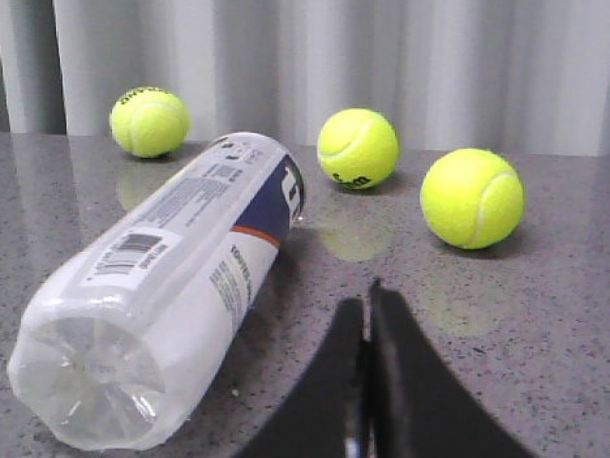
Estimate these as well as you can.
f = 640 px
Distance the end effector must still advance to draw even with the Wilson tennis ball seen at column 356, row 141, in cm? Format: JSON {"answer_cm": 38.6}
